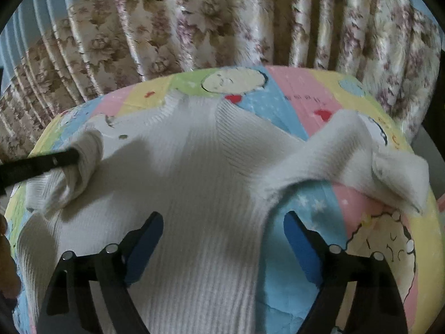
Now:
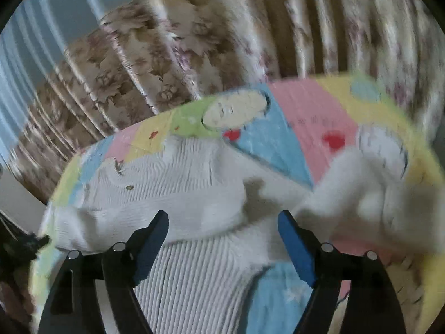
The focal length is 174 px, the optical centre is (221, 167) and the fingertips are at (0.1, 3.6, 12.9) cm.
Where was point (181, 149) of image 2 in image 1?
[183, 104]
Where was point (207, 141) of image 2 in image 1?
[211, 99]
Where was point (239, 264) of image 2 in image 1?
[254, 196]
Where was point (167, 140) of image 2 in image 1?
[170, 95]
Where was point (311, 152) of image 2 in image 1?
[306, 119]
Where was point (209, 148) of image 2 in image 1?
[214, 104]
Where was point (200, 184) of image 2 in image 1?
[207, 131]
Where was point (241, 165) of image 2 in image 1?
[247, 118]
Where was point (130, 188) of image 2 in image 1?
[124, 137]
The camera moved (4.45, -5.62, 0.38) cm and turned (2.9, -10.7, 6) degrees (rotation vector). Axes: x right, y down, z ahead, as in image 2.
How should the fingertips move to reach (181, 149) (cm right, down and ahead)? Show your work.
Same point in image 1: (183, 104)
Lens distortion: too large to triangulate
Depth by eye ~ 27.4 cm
Right of the camera ~ -6.5 cm
Down from the camera ~ -2.9 cm
From the fingertips = (right, down, depth) - fingertips = (-6.5, -2.9, 27.4) - (0.1, 3.6, 12.9) = (-6.6, -6.5, 14.5) cm
Between the fingers? no
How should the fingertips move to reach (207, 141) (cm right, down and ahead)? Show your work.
Same point in image 1: (211, 99)
Lens distortion: too large to triangulate
Depth by eye ~ 26.5 cm
Right of the camera = (x - centre x) * depth / focal length = (207 - 221) * 26.5 / 174 = -2.1 cm
Down from the camera = (y - centre y) * depth / focal length = (141 - 167) * 26.5 / 174 = -4.0 cm
From the fingertips = (right, down, depth) - fingertips = (-2.1, -4.0, 26.5) - (0.1, 3.6, 12.9) = (-2.2, -7.6, 13.6) cm
Between the fingers? no
